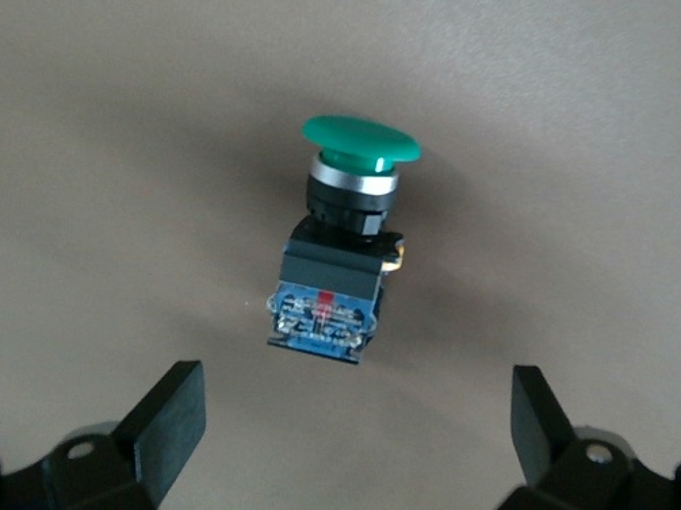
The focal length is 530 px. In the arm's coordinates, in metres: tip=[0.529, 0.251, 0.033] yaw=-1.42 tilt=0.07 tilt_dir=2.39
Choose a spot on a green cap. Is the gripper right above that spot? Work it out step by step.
Green cap: at (359, 145)
Going straight down, the gripper lands at: (367, 355)
Gap right in the picture ≈ 0.000 m
Gap up in the picture ≈ 0.073 m
Picture right, in the arm's axes = (cos(yaw), sin(yaw)) = (cos(-1.42), sin(-1.42)) = (0.150, -0.989)
Picture up, in the arm's axes = (-sin(yaw), cos(yaw)) = (0.989, 0.150)
Move = gap right × picture right + gap up × picture up = 0.000 × (0.150, -0.989) + 0.073 × (0.989, 0.150) = (0.072, 0.011) m
Goal = tip + move = (0.529, 0.251) + (0.072, 0.011) = (0.601, 0.262) m
Length of the move = √(0.072² + 0.011²) = 0.073 m
Lined up (within 0.02 m)? 0.073 ≥ 0.02, so no
